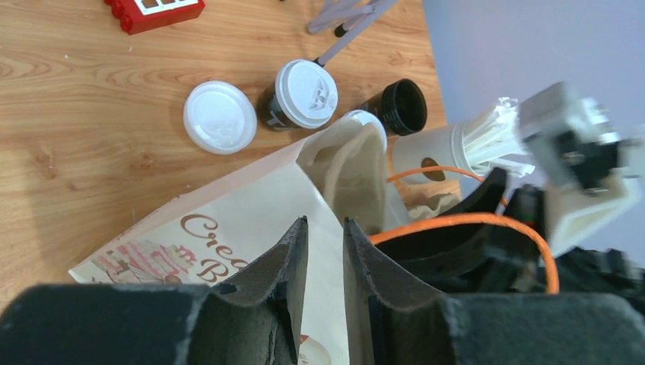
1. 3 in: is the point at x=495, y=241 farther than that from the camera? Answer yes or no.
Yes
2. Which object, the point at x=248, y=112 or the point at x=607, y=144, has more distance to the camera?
point at x=248, y=112
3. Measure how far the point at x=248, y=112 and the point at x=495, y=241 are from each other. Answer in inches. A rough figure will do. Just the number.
14
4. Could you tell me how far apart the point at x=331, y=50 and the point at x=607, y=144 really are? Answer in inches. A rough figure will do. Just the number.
17
